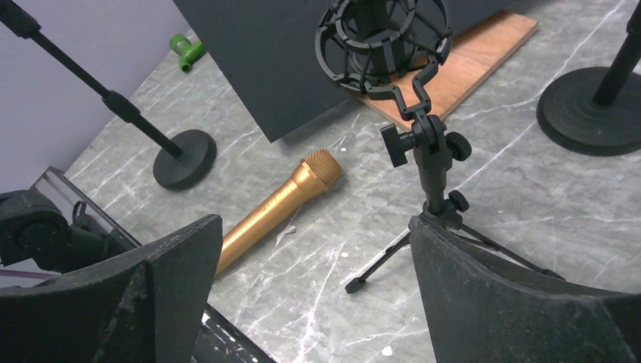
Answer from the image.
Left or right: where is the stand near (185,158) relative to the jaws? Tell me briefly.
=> Looks like left.
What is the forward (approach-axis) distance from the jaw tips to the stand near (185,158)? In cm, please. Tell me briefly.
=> Roughly 27.0 centimeters ahead of the tips.
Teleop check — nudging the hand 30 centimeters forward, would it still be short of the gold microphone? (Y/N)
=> N
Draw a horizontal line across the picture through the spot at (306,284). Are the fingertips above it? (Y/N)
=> Y.
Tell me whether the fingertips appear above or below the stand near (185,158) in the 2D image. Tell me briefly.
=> In the 2D image, the fingertips are below the stand near (185,158).
